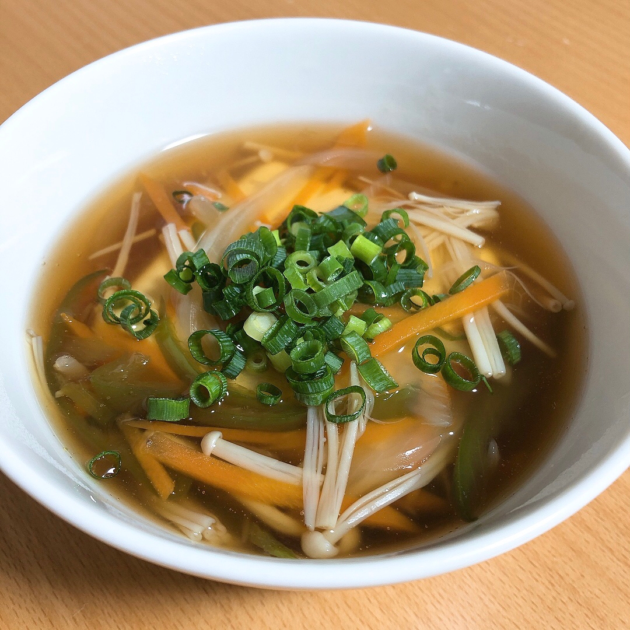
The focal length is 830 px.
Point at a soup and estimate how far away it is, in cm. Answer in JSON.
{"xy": [309, 340], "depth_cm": 15.1}
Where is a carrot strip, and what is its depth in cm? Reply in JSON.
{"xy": [228, 434], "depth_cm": 15.3}
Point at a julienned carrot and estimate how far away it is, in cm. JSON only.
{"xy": [250, 480], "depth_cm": 14.8}
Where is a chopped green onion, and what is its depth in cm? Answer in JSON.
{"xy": [338, 289], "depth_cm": 15.5}
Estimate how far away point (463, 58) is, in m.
0.174
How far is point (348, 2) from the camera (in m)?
0.232
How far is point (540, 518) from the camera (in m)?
0.118
